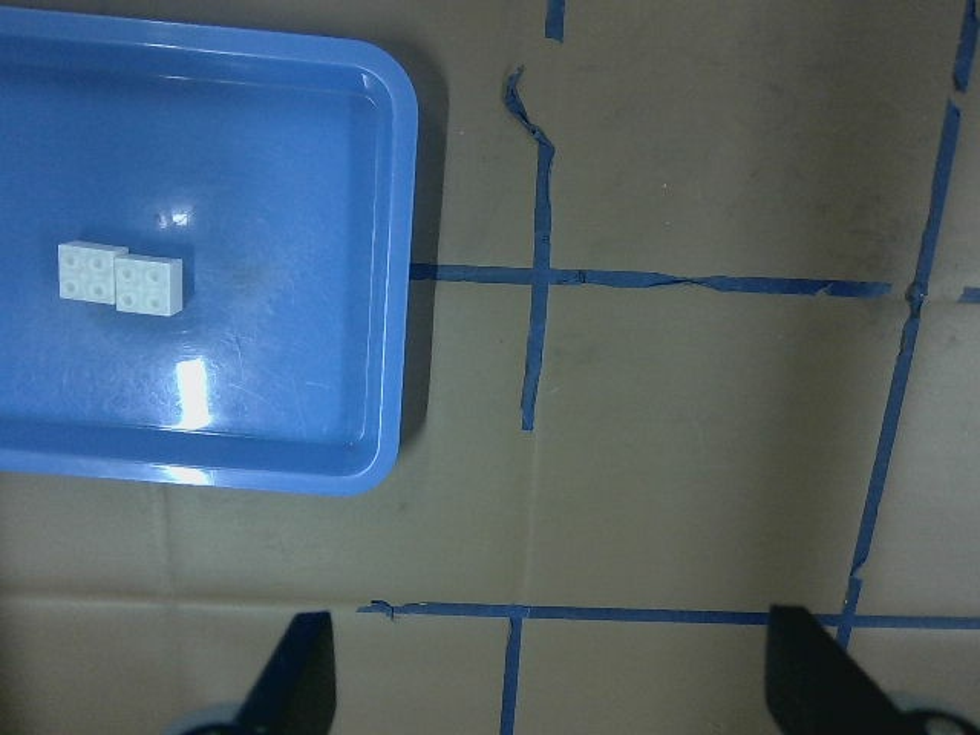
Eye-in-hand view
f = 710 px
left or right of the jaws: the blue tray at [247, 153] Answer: left
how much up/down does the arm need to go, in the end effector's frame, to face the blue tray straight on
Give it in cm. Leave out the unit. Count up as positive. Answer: 15.9
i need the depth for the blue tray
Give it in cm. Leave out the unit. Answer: 41.4
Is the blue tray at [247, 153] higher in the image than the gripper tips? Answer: yes
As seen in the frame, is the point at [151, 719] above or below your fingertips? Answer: below
